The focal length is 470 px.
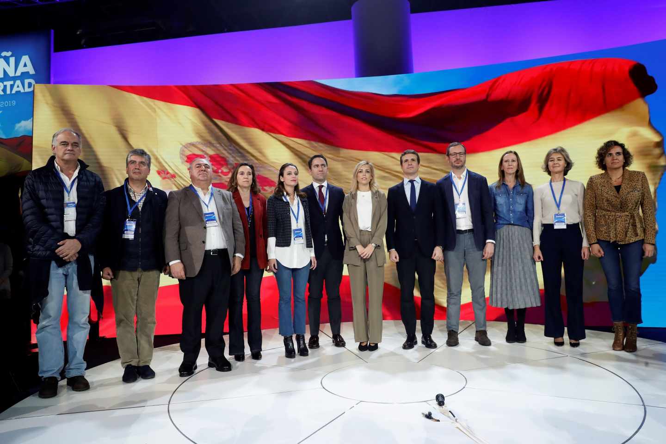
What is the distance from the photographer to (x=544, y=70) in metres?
4.75

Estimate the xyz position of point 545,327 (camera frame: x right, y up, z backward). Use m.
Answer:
(1.75, -0.87, -3.86)

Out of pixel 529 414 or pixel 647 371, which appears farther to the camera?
pixel 647 371

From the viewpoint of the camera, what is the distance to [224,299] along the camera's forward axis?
11.2ft

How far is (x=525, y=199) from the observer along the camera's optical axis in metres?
3.91

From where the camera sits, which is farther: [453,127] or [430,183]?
[453,127]

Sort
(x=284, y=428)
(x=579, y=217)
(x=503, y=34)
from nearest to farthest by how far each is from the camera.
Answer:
(x=284, y=428) < (x=579, y=217) < (x=503, y=34)

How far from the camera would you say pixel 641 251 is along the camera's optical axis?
358cm

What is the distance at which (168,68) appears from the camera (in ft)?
21.2

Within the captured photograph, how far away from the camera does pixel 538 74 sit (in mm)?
4770

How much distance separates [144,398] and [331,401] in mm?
1140

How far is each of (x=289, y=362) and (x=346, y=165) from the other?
91.2 inches

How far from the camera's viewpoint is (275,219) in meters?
3.73

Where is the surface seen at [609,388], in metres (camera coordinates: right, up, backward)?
(1.63, -0.98, -2.75)

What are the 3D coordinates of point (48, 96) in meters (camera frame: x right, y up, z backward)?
(-2.84, 1.26, -4.67)

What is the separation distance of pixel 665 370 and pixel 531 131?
260cm

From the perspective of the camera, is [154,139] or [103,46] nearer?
[154,139]

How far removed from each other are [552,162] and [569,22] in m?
2.92

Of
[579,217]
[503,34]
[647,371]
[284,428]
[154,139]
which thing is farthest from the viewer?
[503,34]

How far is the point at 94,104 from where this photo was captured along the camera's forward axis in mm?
4746

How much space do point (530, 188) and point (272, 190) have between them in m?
2.56

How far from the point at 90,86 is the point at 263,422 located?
400 centimetres

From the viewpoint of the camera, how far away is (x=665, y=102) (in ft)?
14.4
